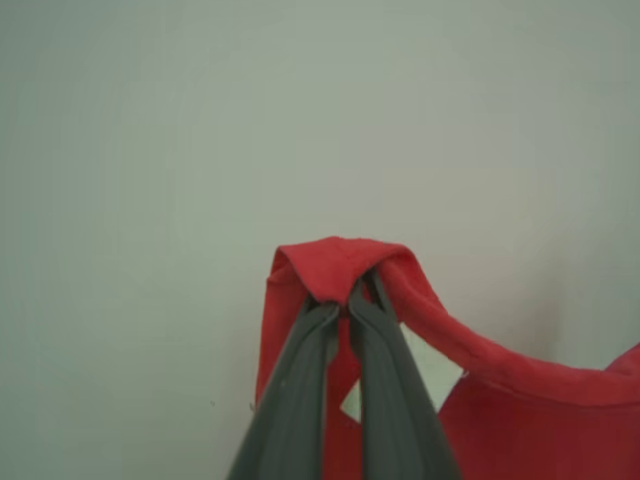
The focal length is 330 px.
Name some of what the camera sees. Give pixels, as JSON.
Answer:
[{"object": "garment", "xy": [516, 409]}, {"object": "pale wall", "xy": [109, 131]}]

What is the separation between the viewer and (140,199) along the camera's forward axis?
19.8 centimetres

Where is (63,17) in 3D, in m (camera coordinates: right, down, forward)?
(-0.215, -0.186, 0.269)

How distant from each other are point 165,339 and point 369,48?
337mm

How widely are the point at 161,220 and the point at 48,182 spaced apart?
59 mm

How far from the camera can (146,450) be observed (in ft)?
0.743

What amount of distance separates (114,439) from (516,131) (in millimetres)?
539

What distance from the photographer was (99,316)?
0.200 metres

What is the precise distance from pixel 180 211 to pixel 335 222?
10.6 centimetres

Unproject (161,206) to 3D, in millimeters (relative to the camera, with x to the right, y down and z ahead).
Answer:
(-95, -20, 202)

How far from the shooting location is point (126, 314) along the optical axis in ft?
0.676

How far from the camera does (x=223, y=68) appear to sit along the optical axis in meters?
0.306

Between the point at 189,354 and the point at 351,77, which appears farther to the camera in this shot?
the point at 351,77

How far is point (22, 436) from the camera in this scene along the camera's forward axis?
0.196 meters

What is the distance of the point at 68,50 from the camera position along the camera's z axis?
10.67 inches

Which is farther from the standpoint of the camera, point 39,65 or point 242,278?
point 39,65

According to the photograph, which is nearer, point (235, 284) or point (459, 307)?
point (235, 284)

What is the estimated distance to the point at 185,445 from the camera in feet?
0.775
